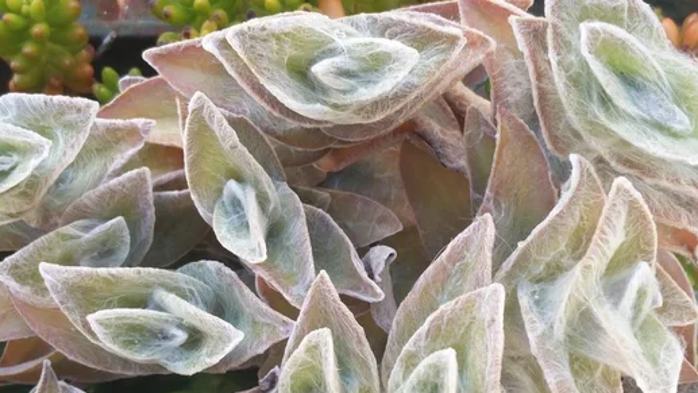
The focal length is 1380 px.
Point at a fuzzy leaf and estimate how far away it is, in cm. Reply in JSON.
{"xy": [347, 66], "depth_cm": 30.3}
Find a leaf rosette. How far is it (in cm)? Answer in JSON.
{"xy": [154, 318], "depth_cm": 30.3}
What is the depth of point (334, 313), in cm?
29.9
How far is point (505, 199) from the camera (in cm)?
32.0
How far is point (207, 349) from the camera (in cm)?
30.3
